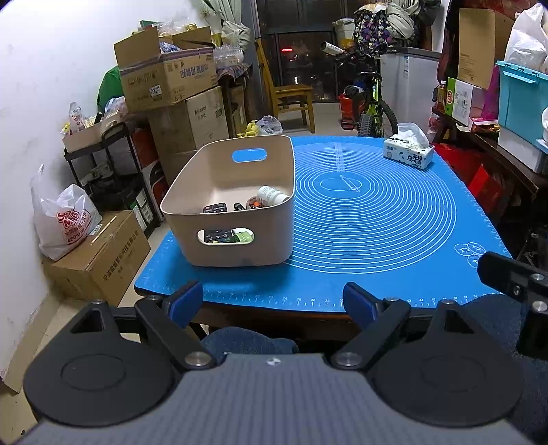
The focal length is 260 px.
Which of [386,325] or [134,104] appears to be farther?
[134,104]

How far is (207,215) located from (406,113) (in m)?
1.665

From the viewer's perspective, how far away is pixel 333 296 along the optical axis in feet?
1.118

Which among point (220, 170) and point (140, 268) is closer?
point (220, 170)

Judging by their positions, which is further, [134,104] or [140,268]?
[140,268]

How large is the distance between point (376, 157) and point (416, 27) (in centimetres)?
193.7

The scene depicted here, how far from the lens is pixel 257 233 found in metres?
0.346

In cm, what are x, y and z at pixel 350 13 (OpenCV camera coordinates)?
(94.8, -263.1, 229.2)

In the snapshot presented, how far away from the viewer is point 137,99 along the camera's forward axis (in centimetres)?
92.6

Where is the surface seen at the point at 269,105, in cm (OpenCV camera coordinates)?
(-4.6, -110.2, 221.8)

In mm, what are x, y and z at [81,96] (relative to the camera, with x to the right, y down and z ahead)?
(-1107, -730, 1008)

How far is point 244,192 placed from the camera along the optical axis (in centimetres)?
59.6

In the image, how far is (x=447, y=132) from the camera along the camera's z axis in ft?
3.907

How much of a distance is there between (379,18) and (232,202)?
220.2cm

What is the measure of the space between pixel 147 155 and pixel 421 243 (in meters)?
1.262

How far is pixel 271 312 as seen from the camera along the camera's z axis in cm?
33.6

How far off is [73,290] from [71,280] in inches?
4.08

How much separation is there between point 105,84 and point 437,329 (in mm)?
1647

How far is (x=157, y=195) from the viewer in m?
1.302

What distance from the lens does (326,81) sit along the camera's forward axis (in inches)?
118.51

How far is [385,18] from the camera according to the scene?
4.837 feet

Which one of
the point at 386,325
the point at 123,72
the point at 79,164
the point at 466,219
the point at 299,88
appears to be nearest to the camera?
the point at 386,325

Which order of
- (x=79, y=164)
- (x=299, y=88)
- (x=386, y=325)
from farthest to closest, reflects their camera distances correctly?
(x=299, y=88)
(x=79, y=164)
(x=386, y=325)
